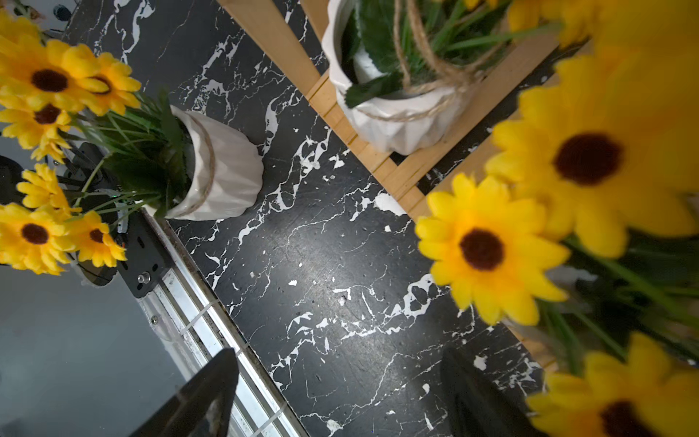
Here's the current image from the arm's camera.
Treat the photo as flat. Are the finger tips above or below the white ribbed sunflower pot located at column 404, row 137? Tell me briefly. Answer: The finger tips appear below the white ribbed sunflower pot located at column 404, row 137 in the photo.
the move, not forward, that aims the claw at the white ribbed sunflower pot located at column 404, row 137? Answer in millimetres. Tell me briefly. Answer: I'd say 39 millimeters right and 64 millimeters up.
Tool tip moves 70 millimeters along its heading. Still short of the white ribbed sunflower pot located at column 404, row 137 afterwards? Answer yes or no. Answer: yes
